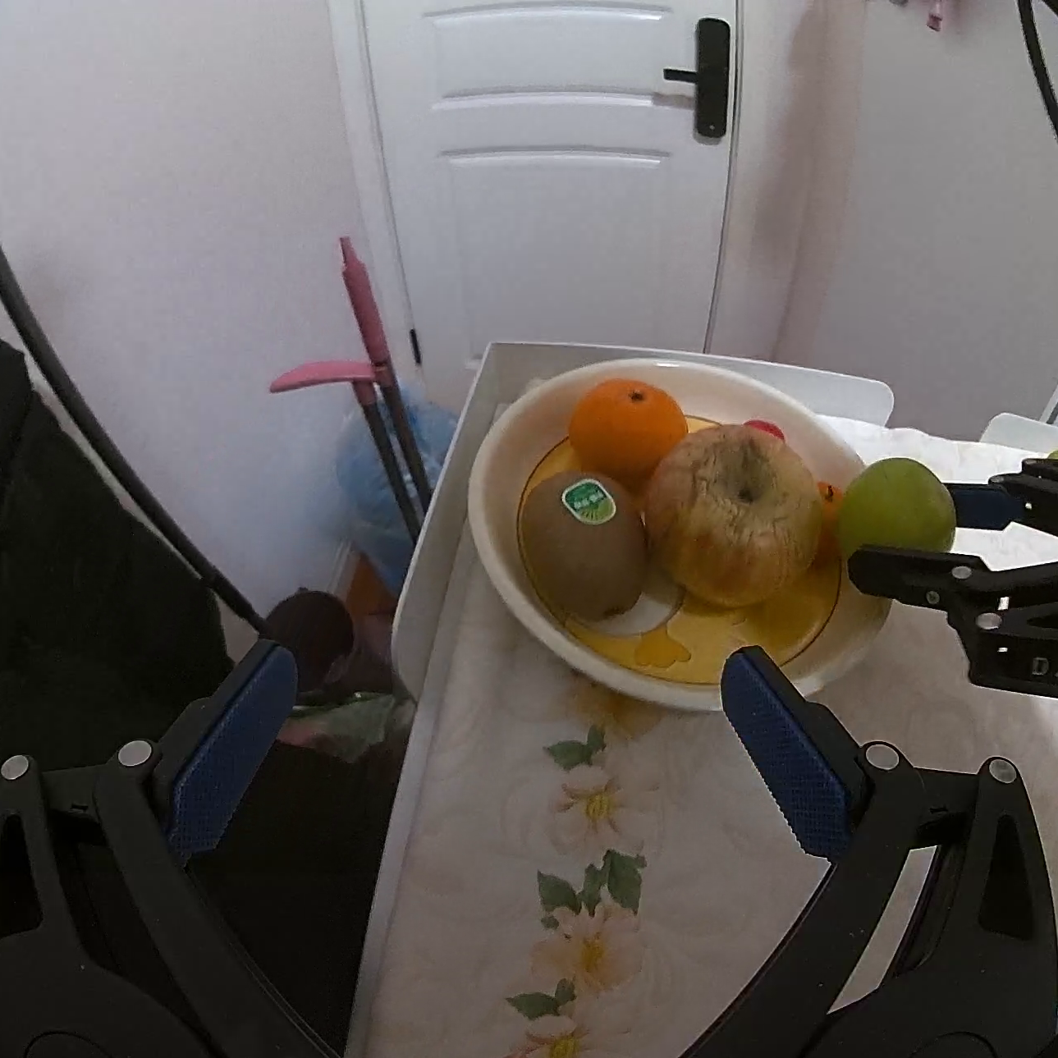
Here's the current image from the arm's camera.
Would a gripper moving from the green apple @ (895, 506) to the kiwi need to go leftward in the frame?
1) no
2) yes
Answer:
2)
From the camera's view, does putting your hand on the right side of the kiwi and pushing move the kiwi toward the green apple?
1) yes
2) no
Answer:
2)
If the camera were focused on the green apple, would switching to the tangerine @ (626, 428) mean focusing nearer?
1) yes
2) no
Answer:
2)
